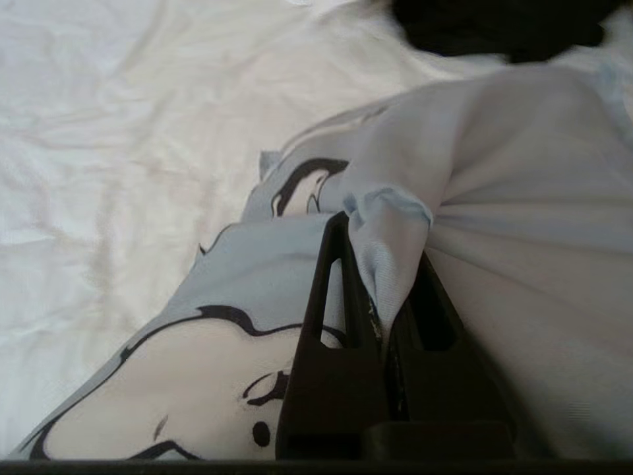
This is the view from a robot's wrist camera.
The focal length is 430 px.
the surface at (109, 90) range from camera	0.88 m
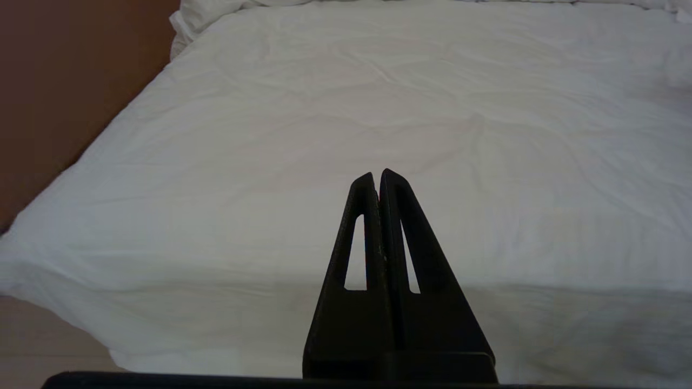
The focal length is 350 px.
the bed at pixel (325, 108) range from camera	0.66 m
